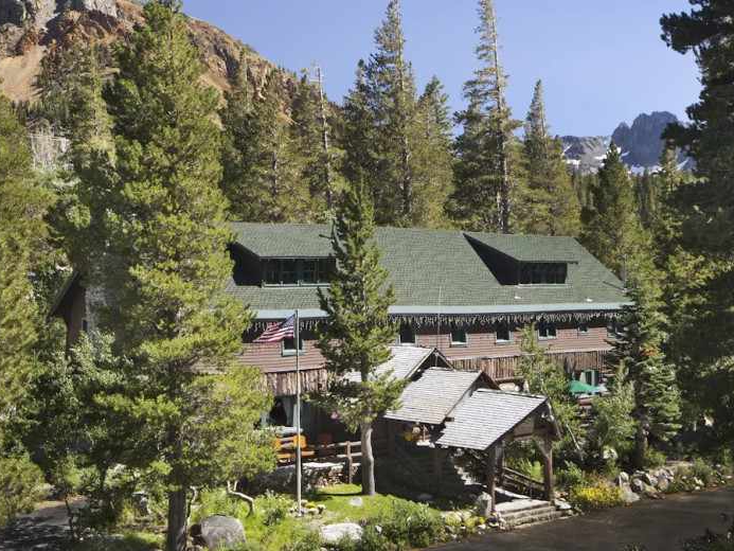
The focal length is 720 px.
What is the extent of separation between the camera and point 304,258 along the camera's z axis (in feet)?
112

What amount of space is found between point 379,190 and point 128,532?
36691 millimetres

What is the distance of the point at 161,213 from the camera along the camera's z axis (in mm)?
20360

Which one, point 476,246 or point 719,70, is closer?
point 719,70

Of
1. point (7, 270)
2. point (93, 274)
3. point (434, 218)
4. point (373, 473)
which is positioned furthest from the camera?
point (434, 218)

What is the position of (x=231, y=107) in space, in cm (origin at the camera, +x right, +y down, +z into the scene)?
(-1119, -1386, 5919)

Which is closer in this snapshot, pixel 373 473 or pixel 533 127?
pixel 373 473

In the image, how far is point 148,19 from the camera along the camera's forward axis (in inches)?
835

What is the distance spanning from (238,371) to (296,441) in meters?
9.36

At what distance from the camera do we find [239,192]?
5065cm

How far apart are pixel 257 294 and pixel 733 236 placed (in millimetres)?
19719

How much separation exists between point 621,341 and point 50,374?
29.3 m

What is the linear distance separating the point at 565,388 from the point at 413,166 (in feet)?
81.1

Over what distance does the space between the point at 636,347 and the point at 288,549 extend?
787 inches

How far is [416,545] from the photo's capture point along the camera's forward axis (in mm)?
25156

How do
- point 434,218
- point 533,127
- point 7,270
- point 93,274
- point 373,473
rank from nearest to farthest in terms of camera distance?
1. point 93,274
2. point 7,270
3. point 373,473
4. point 434,218
5. point 533,127

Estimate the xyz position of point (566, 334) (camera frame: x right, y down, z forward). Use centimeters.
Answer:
(1171, 345, 4232)

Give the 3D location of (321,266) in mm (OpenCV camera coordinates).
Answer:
(-2219, -440, 34983)

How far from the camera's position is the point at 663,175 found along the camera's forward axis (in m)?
57.9

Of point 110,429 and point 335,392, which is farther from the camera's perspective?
point 335,392

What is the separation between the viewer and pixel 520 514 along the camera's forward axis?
92.8 ft

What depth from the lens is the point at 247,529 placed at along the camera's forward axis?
24.3 metres

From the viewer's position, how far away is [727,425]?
68.5 feet
